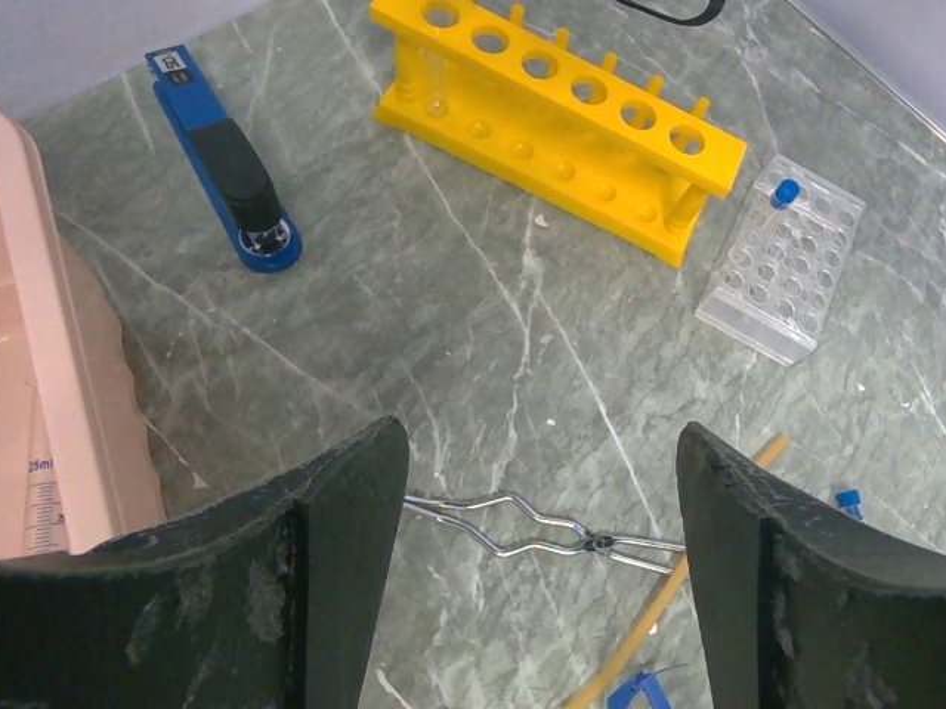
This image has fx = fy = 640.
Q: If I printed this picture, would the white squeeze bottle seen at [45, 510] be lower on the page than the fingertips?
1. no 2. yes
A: 2. yes
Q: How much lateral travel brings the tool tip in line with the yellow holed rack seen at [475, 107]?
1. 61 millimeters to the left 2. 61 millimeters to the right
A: 1. 61 millimeters to the left
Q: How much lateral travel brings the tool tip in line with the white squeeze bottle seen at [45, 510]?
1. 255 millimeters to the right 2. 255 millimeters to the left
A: 2. 255 millimeters to the left
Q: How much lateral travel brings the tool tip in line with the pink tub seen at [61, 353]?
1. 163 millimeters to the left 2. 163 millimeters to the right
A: 1. 163 millimeters to the left
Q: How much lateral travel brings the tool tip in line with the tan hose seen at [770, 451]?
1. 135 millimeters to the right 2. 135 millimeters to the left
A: 1. 135 millimeters to the right
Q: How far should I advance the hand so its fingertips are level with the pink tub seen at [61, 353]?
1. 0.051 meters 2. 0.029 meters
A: 1. 0.051 meters
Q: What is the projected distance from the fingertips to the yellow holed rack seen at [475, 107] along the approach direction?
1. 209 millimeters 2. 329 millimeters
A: 2. 329 millimeters
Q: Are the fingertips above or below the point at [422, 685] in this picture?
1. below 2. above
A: 2. above
